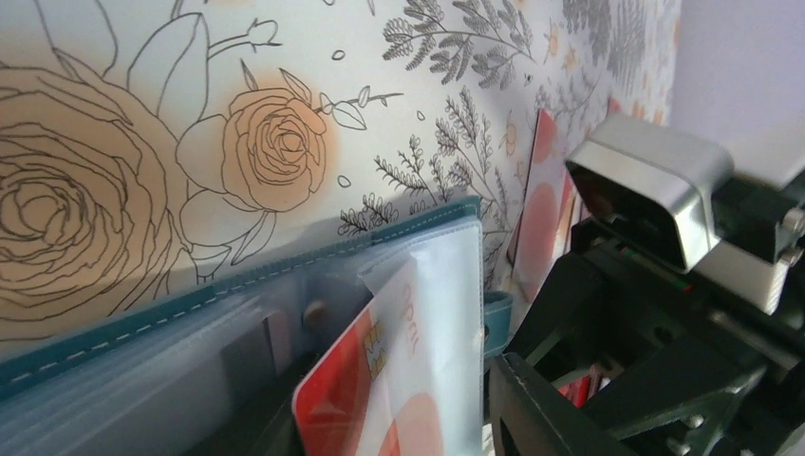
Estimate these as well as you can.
Toward which side of the image, left or right, must the card holder at (132, 385) move to be horizontally centred?
=> right
Tell me: which way should the gripper move sideways to line up with the pale VIP card at (365, 404), left or right?
=> left
